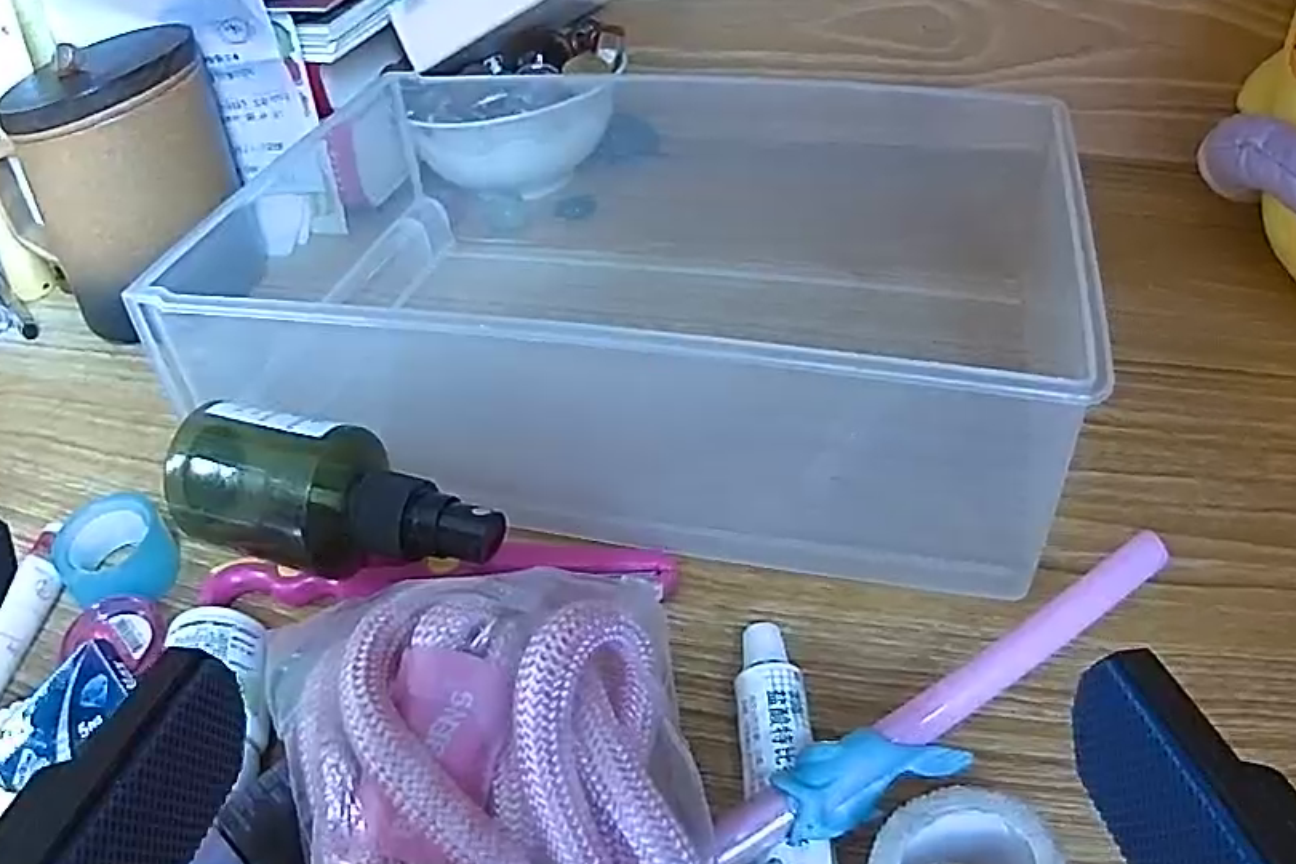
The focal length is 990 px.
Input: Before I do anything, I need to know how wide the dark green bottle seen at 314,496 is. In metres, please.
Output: 0.038 m or so.
